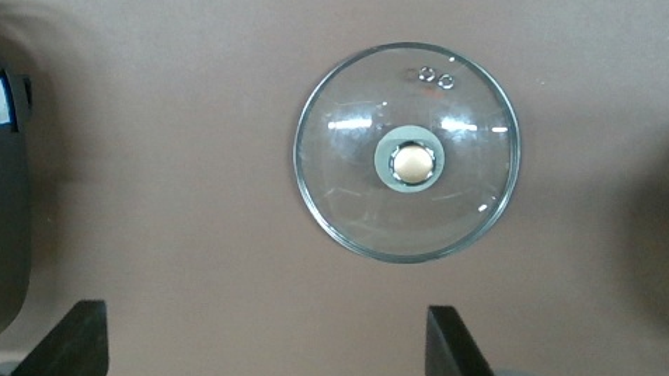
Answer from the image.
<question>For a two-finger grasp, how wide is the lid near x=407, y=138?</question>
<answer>24.1 centimeters</answer>
